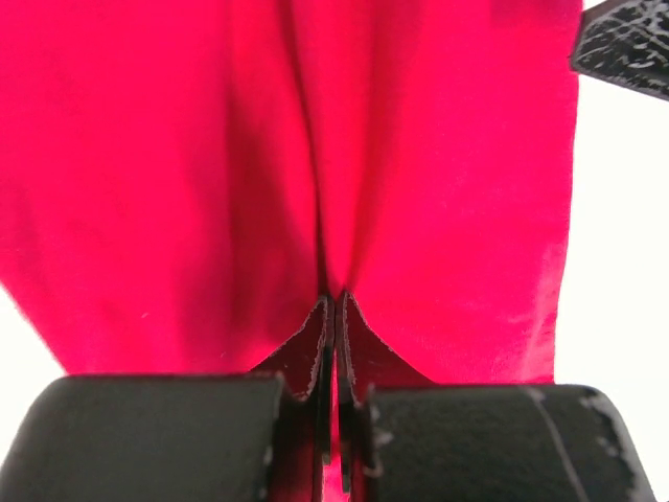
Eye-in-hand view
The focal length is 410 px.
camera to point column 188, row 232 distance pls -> around 12.8 centimetres
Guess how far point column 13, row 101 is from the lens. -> around 10.6 centimetres
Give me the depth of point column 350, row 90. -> around 11.9 centimetres
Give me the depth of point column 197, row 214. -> around 12.7 centimetres
